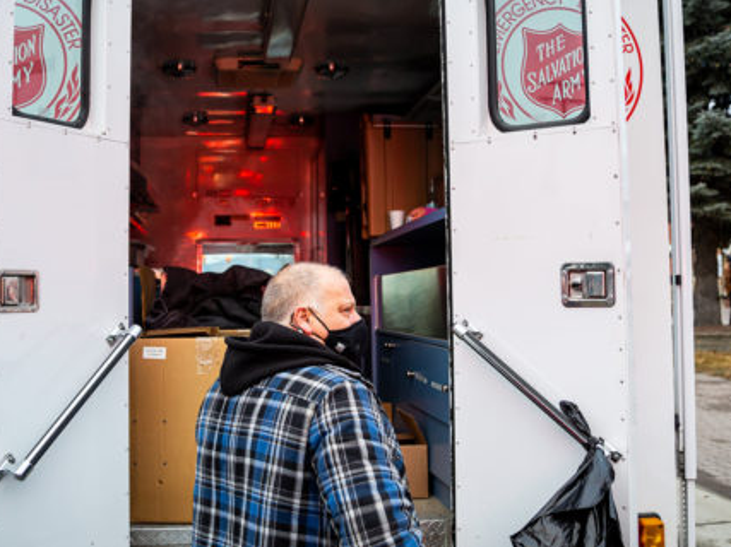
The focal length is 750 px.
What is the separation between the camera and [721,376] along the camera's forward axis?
13739 mm

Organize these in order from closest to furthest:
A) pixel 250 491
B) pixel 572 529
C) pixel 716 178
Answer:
pixel 250 491 → pixel 572 529 → pixel 716 178

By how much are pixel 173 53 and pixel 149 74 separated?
55 centimetres

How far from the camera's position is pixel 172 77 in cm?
600

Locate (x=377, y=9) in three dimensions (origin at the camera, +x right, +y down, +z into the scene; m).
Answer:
(0.07, -1.68, 4.72)

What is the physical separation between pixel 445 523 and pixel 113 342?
165 cm

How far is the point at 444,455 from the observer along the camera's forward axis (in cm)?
357

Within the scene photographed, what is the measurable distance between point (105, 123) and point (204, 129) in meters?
5.47

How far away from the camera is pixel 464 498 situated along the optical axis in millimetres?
2573

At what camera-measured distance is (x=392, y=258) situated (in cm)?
576

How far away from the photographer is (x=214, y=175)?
8.37 meters

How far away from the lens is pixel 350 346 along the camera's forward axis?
213cm

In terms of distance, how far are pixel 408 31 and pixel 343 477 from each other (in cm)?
411

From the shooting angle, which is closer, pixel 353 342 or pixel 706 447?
pixel 353 342

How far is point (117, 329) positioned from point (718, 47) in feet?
52.5

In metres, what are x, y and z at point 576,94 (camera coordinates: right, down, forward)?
(0.69, -0.60, 2.56)

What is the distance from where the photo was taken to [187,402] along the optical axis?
10.8 feet

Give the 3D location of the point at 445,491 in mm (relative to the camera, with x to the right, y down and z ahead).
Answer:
(367, 1025, 3654)

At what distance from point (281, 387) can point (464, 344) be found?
3.06ft

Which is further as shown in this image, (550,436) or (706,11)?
(706,11)

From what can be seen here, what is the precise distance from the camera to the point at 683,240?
2717 millimetres

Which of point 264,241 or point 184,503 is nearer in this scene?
point 184,503

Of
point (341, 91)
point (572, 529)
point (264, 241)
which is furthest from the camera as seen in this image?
point (264, 241)
